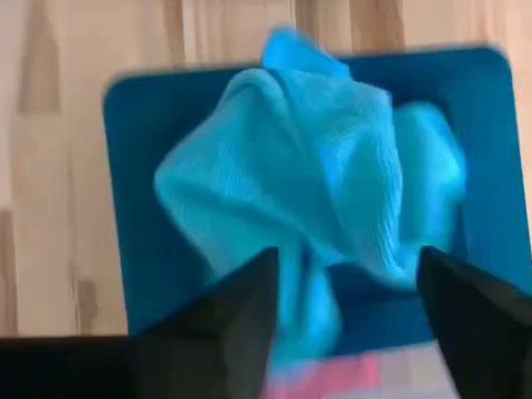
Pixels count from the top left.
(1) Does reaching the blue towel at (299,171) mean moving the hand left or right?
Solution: Left.
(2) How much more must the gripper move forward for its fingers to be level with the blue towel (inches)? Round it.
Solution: Approximately 2 inches.
